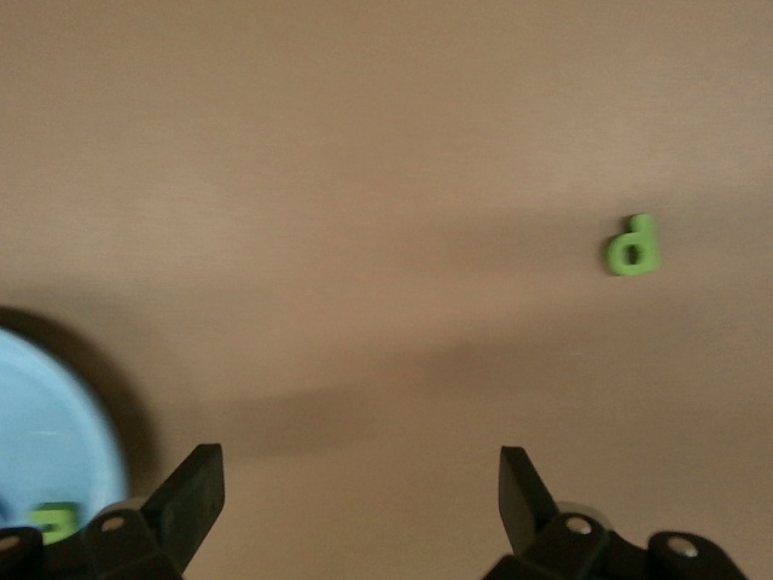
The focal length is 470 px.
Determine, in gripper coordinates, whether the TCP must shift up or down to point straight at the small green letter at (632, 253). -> up
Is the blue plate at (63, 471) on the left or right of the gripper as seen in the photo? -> left
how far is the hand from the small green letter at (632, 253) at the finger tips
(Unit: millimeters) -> 198 mm
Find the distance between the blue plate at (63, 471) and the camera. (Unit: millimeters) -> 278 mm
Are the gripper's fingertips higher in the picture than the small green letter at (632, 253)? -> no
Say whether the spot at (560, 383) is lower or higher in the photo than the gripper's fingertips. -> higher
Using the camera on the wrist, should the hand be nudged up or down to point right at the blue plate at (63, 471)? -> down
